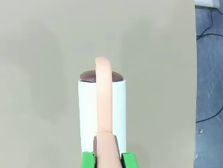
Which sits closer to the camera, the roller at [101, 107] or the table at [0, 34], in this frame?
roller
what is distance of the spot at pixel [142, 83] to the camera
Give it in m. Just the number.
0.387
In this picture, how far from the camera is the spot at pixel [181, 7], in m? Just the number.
0.392
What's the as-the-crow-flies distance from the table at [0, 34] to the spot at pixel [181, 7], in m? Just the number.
0.304
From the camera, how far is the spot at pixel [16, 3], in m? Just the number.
0.385
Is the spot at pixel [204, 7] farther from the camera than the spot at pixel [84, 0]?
Yes.
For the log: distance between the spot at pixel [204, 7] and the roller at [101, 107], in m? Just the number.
1.323
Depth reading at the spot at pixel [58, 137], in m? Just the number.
0.382
